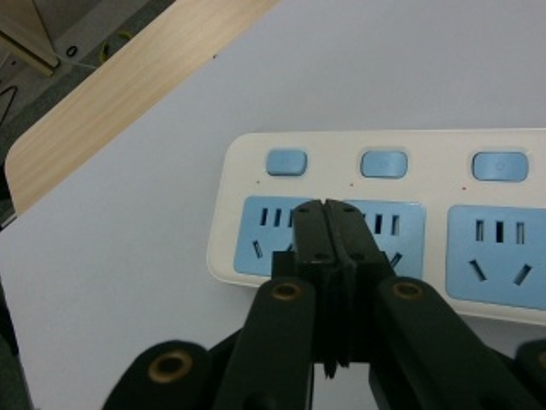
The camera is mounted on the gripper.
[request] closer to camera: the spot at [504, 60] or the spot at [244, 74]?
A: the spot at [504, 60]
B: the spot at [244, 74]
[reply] A
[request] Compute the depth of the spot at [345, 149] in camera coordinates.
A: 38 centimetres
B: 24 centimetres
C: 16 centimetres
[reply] C
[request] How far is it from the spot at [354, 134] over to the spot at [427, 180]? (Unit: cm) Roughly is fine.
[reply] 4 centimetres
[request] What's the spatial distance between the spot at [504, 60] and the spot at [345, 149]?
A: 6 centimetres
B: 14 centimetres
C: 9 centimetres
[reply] C
